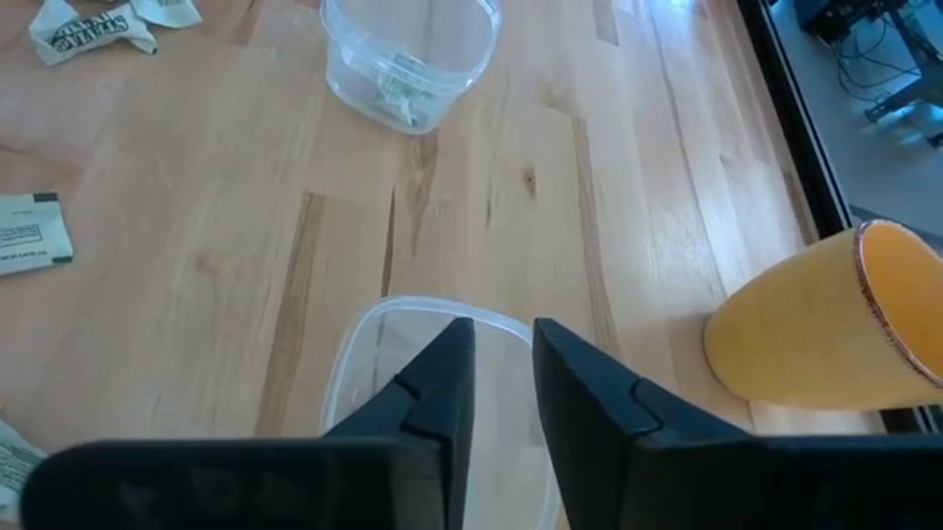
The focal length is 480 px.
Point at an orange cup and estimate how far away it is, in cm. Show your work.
Position in the image: (822, 337)
Edges: (823, 240), (823, 408)
Apparent span = 408 - 240 = 168 px
Real span: about 8.4 cm
Distance = focal length * real span / apparent span = 480 * 8.4 / 168 = 24.0 cm
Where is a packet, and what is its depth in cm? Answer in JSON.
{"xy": [67, 36], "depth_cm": 20.9}
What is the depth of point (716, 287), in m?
0.322
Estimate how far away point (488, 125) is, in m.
0.302
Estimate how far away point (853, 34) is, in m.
2.945
